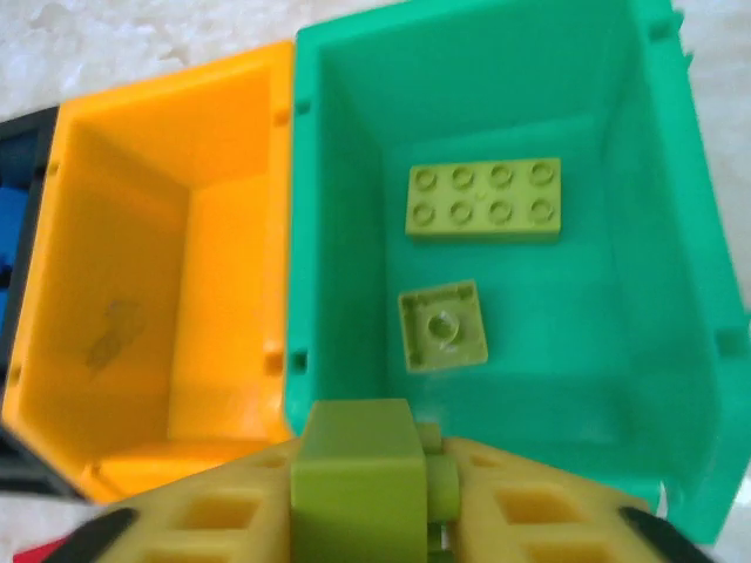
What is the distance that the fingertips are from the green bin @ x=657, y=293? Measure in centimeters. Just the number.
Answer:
10.3
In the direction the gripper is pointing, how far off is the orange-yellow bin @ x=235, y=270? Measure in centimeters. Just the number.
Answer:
16.0
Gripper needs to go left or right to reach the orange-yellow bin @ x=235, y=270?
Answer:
left
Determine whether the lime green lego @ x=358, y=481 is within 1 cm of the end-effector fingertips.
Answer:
No.
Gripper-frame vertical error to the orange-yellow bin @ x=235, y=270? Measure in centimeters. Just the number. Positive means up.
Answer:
-2.8
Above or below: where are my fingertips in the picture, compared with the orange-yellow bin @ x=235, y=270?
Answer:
Below.
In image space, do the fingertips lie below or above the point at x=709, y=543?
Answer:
Above.
